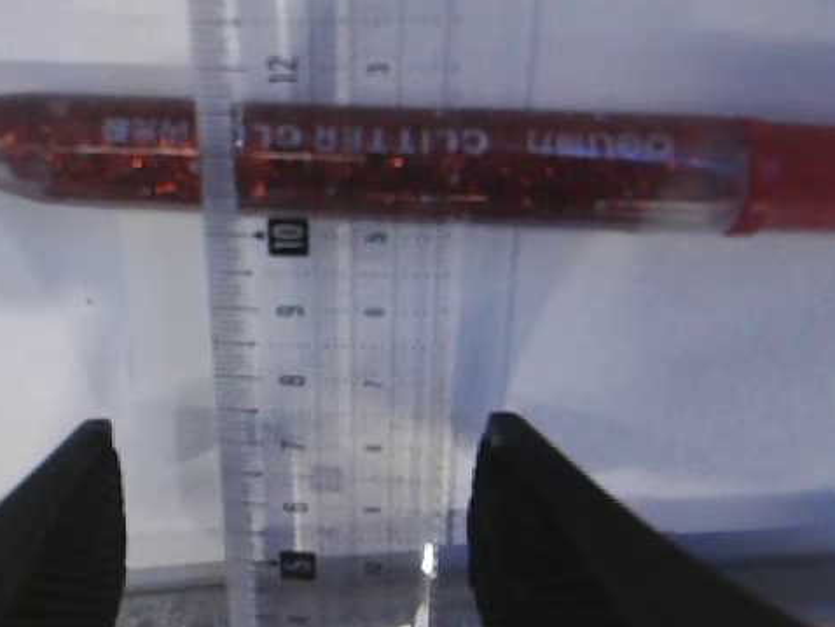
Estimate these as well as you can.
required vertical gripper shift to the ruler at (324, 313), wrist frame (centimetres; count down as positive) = -1.8
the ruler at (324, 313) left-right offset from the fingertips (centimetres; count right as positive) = 0.5
